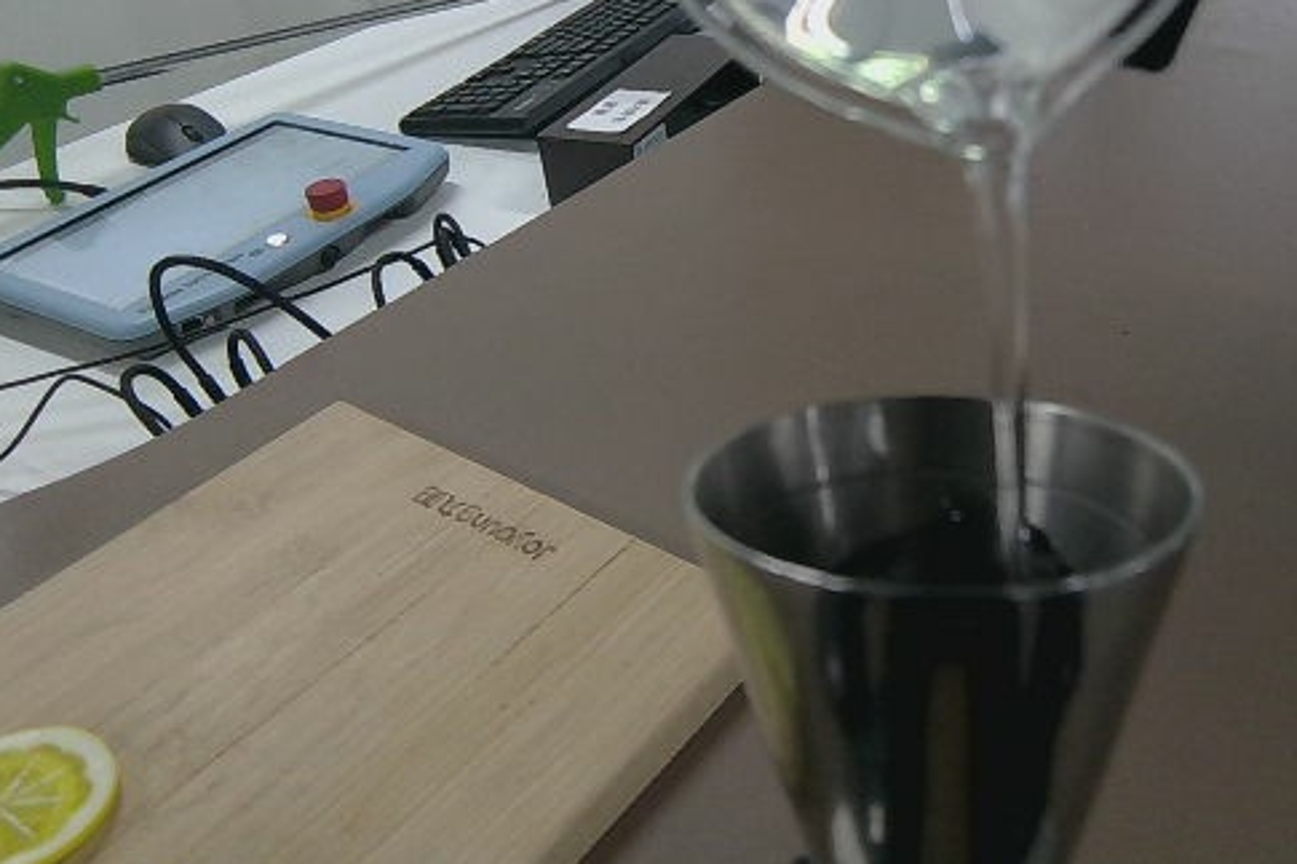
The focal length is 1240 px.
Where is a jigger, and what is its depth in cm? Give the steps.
Position in the image: (942, 667)
Endpoints: (736, 644), (1148, 644)
Size in pixels = 1148 - 736 = 412 px
Real size ~ 3.4 cm
Depth = focal length * real size / size in pixels = 1240 * 3.4 / 412 = 10.2 cm
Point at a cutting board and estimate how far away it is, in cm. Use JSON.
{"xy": [365, 667], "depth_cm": 40.2}
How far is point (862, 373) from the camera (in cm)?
55.7
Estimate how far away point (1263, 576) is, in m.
0.432
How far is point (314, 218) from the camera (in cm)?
90.1
